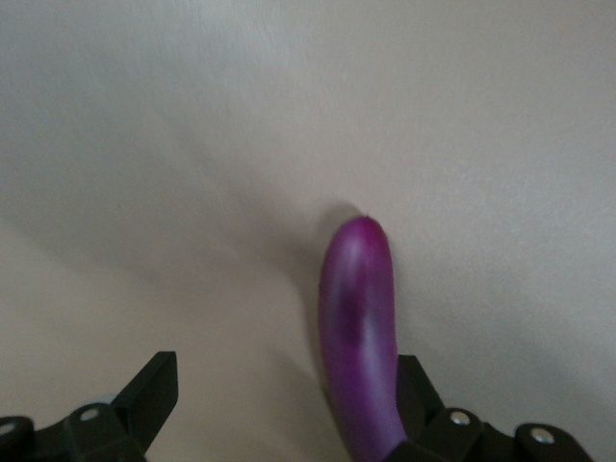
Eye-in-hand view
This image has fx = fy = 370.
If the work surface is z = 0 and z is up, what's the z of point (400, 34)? Roughly 0.0 centimetres
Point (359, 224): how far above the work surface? Roughly 2.5 centimetres
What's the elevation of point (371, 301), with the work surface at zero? Roughly 3.4 centimetres
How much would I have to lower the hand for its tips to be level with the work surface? Roughly 5.8 centimetres
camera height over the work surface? Roughly 20.7 centimetres
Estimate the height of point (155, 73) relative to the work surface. Roughly 0.0 centimetres
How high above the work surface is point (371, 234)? Roughly 2.8 centimetres
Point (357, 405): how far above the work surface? Roughly 3.1 centimetres
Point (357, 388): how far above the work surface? Roughly 3.3 centimetres
